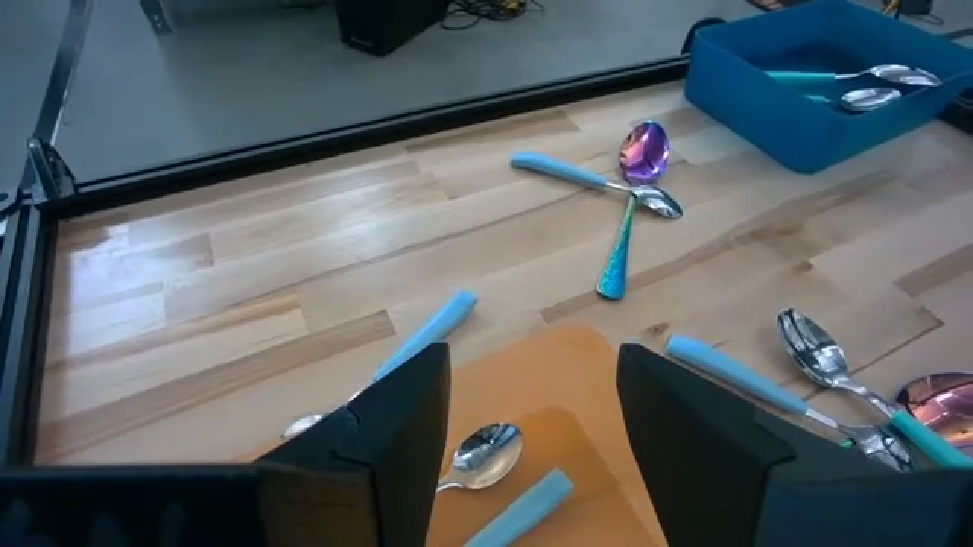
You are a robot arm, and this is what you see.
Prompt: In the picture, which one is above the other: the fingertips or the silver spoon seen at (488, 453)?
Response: The fingertips

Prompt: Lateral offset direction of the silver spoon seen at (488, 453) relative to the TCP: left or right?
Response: Left

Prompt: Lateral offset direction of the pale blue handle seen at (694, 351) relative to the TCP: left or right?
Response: Right

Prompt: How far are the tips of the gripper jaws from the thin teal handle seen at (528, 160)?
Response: 35.8 centimetres

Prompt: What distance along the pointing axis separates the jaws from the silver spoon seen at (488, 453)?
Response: 12.0 centimetres

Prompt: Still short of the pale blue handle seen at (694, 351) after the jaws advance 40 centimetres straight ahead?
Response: No

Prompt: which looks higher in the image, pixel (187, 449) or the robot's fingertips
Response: The robot's fingertips

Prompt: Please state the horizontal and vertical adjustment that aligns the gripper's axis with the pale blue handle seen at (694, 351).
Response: 12.0 centimetres to the right; 9.8 centimetres down

